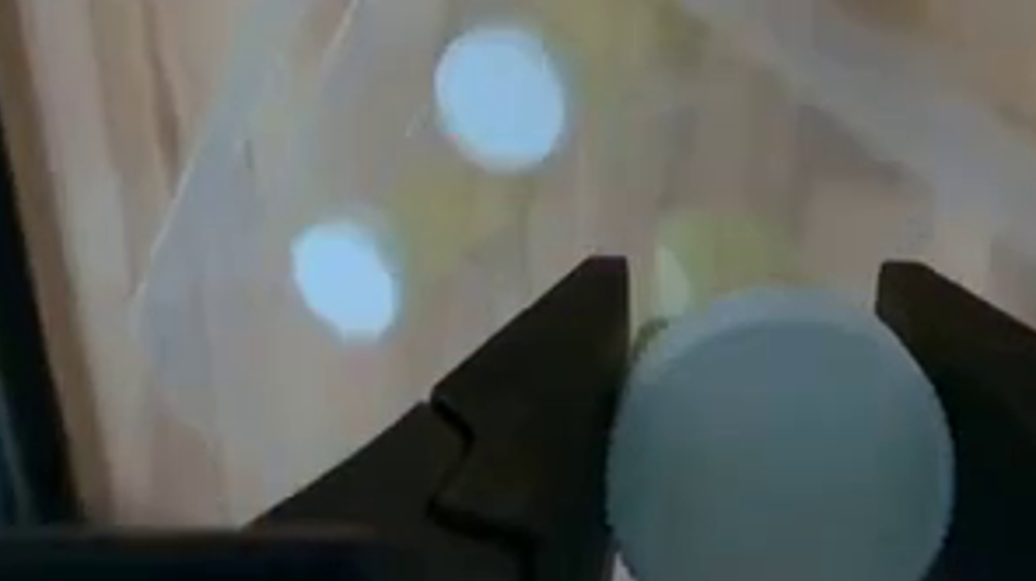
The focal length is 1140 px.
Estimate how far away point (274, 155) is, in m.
0.311
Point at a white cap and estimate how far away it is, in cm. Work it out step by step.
Location: (782, 432)
Endpoints: (610, 469), (950, 469)
Size in pixels = 950 - 610 = 340 px
Real size ≈ 2.5 cm
Depth = focal length · real size / size in pixels = 1140 · 2.5 / 340 = 8.4 cm
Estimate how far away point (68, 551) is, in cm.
3.5
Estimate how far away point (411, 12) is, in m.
0.280
